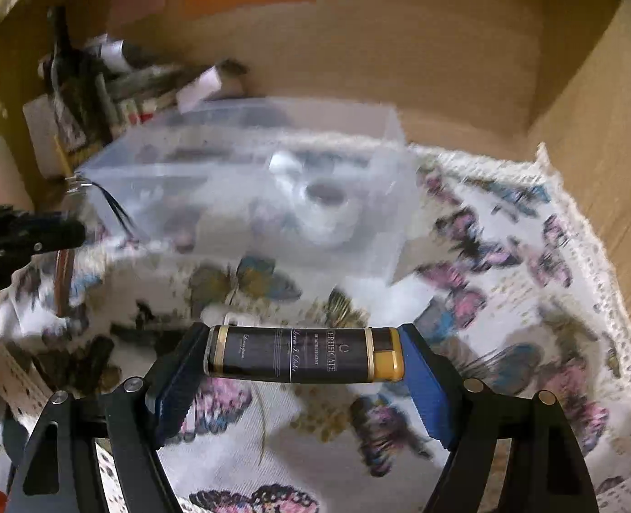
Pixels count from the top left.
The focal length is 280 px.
Depth of the spot at pixel 241,94 from the viewer? [cm] Just the number.
35.5
Out of the spot at pixel 342,413 and the spot at pixel 284,298, which is closer in?
spot at pixel 342,413
How far back from the lens is the spot at pixel 468,376? [cm] Just the number.
13.2
The spot at pixel 96,149 vs the spot at pixel 136,363, which is nearer the lens?
spot at pixel 136,363
What distance is the spot at pixel 430,341 from the camera at? [cm] Just the number.
15.1
